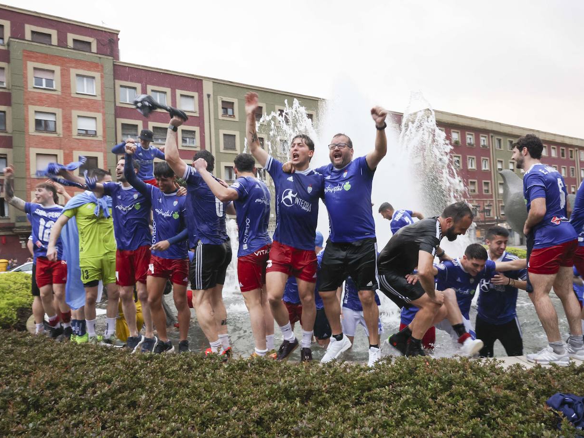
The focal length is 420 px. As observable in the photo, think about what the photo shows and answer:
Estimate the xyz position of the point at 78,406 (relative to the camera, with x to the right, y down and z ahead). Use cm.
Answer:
(-165, 145, 333)

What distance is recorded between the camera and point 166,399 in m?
3.34

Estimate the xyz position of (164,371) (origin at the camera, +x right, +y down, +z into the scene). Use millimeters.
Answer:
(-1150, 1378, 3862)

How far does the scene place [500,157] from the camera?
185 ft

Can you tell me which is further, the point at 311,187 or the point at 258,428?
the point at 311,187

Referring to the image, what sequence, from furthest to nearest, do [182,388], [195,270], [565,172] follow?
[565,172], [195,270], [182,388]

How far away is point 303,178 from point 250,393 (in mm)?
2263

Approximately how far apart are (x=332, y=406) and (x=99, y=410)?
176 cm

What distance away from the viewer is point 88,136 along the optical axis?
3238cm

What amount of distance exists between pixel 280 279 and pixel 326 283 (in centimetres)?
49

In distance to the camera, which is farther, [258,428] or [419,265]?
[419,265]

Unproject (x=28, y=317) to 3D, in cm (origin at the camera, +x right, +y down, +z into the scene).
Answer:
(-480, 179, 789)

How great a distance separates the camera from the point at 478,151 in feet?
179

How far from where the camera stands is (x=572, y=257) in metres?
4.29

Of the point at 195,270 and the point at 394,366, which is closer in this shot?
the point at 394,366

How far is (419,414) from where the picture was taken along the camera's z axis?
113 inches

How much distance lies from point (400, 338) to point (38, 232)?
5.72 metres

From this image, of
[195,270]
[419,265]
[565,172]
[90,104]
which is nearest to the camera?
[419,265]

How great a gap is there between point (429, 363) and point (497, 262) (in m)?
2.08

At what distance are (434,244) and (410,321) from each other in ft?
4.24

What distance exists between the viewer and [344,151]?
4.55m

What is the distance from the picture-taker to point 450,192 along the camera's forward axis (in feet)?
105

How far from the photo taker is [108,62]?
3366cm
